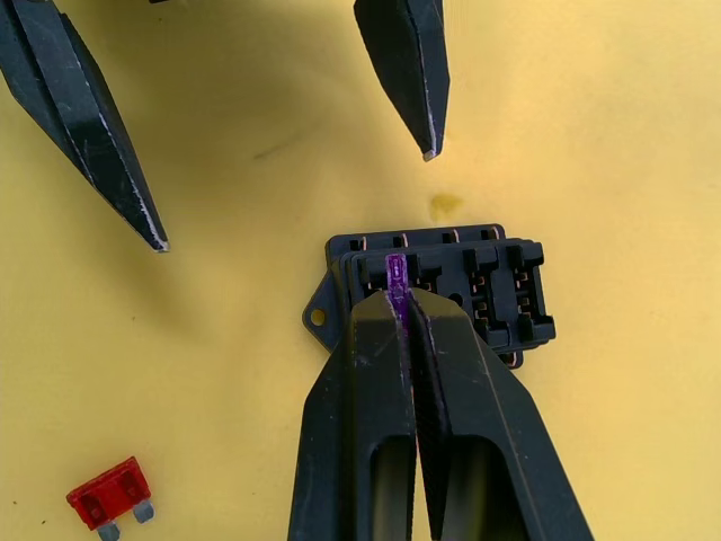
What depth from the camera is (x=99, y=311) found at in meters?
0.135

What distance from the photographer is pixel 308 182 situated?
15.8cm

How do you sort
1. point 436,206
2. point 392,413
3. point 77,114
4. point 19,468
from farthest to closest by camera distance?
point 436,206, point 19,468, point 77,114, point 392,413

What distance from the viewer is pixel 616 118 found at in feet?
0.641

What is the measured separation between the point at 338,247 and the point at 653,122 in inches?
6.33

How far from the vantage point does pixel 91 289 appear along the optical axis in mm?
135

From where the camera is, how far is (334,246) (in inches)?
6.01

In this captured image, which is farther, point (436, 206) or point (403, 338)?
point (436, 206)

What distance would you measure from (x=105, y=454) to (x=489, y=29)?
209mm

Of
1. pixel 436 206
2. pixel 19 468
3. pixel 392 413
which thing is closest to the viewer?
pixel 392 413

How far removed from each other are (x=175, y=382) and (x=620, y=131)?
0.206 metres

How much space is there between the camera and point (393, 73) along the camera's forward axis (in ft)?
0.420

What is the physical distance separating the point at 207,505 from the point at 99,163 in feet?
0.347

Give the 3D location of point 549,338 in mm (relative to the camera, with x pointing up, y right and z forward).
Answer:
(-24, 63, 148)

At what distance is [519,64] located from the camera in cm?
18.6

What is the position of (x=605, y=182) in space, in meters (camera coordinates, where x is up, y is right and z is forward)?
(0.036, 0.106, 0.189)

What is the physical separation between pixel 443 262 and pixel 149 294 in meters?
0.095

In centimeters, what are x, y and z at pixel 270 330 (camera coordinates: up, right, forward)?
(-2.2, -3.0, 14.8)

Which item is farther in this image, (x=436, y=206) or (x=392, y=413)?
(x=436, y=206)

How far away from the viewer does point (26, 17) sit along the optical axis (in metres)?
0.086

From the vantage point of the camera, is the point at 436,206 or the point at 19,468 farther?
the point at 436,206

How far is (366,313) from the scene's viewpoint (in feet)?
0.262

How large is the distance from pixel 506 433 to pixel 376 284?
84mm
